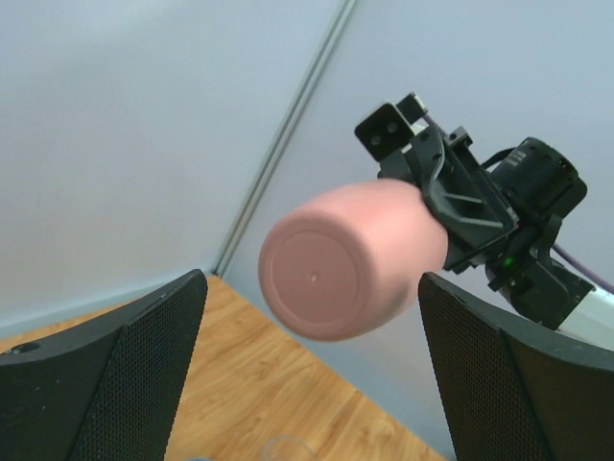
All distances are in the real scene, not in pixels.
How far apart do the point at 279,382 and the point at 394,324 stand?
0.289 m

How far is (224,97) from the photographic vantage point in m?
0.676

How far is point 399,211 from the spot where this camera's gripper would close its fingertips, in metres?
0.058

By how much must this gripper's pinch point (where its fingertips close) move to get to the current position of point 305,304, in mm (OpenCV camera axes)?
(-2, 9, 7)

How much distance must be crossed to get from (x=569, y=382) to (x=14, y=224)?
1.974ft

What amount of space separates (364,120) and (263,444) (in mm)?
517

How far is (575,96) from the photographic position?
664 mm

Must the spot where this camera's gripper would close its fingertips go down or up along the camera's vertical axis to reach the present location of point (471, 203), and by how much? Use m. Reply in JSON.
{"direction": "up", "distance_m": 0.040}

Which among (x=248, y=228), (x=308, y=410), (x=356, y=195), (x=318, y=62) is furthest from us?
(x=248, y=228)

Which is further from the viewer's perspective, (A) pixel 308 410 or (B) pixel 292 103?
(B) pixel 292 103

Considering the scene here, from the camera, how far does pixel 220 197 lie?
84.2cm

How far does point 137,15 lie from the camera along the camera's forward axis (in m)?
0.465

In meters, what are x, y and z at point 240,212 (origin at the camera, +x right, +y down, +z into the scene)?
(-0.185, -0.052, 0.948)

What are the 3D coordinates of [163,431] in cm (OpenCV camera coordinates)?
(-4.5, 5.9, 11.0)

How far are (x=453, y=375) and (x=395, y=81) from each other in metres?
0.772

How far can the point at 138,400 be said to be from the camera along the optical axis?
0.304 feet

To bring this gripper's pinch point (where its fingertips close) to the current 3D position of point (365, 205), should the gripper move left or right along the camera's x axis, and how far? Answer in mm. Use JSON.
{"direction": "right", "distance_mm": 24}

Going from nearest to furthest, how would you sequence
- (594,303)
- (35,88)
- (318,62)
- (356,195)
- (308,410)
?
1. (356,195)
2. (594,303)
3. (35,88)
4. (308,410)
5. (318,62)

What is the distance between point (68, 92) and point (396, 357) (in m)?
0.776

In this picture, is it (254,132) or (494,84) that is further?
(254,132)

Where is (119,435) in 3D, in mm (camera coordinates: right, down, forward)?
(-44, 46, 84)

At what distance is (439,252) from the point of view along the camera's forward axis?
20.3cm

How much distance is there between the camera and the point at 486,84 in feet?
2.356

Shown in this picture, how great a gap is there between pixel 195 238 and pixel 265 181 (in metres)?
0.219

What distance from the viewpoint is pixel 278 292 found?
0.162m

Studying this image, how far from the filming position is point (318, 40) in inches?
32.24

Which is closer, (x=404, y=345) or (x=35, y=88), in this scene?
(x=35, y=88)
